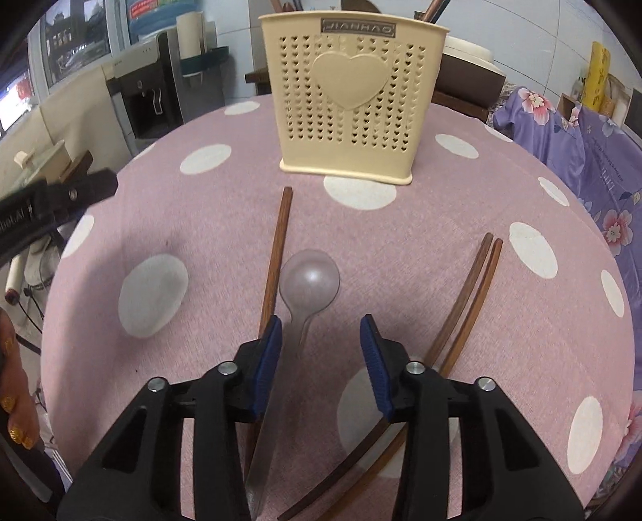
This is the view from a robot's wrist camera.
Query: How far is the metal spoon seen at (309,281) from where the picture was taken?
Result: Maybe 0.152 m.
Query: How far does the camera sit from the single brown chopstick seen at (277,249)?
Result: 0.166 m from the camera.
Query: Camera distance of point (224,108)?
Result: 0.387 m from the camera.
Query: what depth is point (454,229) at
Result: Looks like 0.185 m.
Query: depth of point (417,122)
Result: Looks like 0.168 m.
